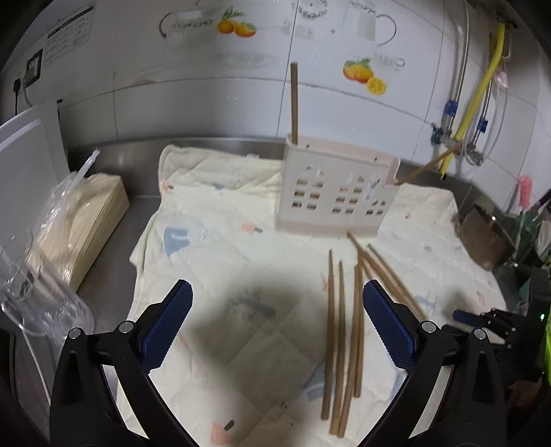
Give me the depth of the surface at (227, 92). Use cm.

around 30.7 centimeters

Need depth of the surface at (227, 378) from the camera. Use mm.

around 161 millimeters

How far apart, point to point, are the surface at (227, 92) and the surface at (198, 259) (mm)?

around 277 millimeters

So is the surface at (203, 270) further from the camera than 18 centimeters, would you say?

yes

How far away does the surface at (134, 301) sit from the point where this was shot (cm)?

around 20.4 centimeters

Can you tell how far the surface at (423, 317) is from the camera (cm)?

around 23.2 centimeters

